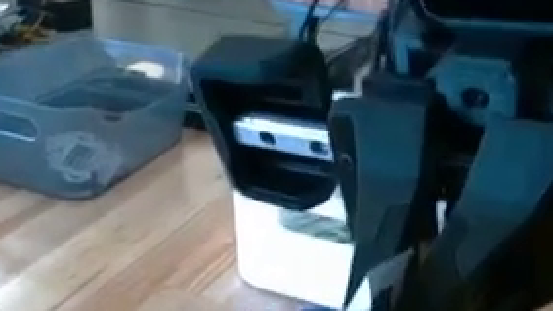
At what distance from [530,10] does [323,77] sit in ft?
0.211

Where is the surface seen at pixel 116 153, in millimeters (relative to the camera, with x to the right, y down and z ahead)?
(-138, -1, 543)

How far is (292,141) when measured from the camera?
0.216 meters

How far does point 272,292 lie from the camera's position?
419 mm

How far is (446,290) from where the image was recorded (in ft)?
0.468

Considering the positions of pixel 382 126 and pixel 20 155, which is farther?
pixel 20 155

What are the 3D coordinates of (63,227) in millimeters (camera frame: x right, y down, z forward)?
(-164, 56, 478)

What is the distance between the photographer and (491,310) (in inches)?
6.30

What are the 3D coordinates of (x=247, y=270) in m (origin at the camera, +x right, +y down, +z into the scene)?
(-0.020, 0.078, 0.419)

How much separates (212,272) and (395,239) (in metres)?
0.296

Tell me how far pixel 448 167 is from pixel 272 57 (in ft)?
0.208

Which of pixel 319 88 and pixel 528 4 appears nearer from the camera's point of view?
pixel 528 4

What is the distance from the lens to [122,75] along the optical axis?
0.709 metres

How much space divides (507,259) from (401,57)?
68 millimetres

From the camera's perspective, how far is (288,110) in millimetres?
216

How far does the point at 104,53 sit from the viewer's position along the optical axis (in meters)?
0.707

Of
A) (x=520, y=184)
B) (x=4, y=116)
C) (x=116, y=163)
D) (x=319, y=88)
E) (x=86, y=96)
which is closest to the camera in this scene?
(x=520, y=184)

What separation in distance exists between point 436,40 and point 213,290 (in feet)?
0.895

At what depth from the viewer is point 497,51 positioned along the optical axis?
18.0 cm

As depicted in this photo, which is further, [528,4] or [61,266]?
[61,266]

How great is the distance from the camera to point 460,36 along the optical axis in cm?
19.0

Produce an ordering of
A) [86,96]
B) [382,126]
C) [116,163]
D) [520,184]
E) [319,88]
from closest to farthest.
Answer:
[520,184] < [382,126] < [319,88] < [116,163] < [86,96]

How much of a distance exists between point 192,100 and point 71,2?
13.194 feet
